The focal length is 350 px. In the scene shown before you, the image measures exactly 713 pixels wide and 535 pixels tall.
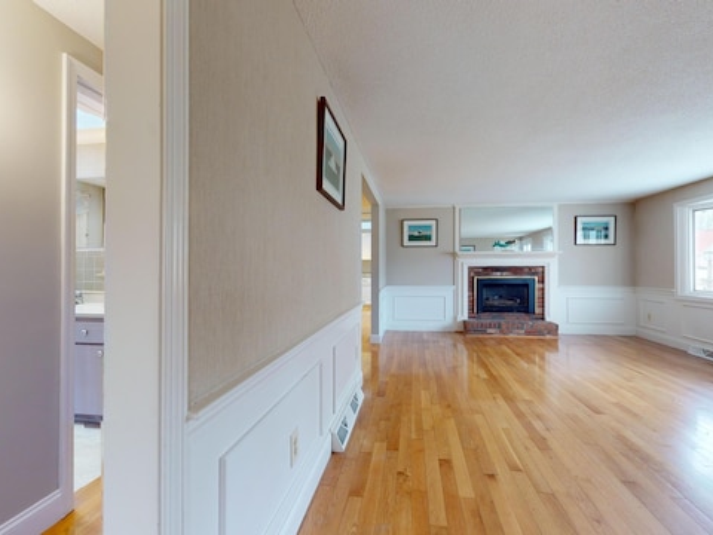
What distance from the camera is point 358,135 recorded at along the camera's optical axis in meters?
2.86

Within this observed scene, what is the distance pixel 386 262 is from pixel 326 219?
4178 millimetres

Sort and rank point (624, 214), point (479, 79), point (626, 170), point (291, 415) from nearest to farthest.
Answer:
point (291, 415), point (479, 79), point (626, 170), point (624, 214)

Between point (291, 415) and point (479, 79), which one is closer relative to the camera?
point (291, 415)

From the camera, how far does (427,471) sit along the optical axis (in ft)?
6.06

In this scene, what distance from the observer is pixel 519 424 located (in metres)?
2.40

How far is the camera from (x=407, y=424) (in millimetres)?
2416

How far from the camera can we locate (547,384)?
323cm

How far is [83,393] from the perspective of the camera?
7.65ft

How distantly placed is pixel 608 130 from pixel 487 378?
2.35 m

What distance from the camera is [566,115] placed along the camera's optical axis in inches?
96.4

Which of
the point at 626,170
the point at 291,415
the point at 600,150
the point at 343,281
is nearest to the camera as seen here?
the point at 291,415

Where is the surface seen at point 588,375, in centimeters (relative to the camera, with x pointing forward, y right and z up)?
(348, 232, -107)

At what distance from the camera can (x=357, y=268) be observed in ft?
9.74

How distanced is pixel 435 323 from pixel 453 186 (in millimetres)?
2435

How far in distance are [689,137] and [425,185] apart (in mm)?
2486

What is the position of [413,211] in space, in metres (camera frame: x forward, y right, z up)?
(6.11, 1.00, 0.96)

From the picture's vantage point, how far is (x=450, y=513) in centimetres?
154

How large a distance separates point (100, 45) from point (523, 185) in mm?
4477

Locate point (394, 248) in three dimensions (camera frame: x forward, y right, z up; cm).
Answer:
(611, 67, 32)

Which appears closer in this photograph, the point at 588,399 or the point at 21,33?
the point at 21,33

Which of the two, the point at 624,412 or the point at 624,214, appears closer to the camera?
the point at 624,412

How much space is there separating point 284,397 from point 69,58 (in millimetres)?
1728
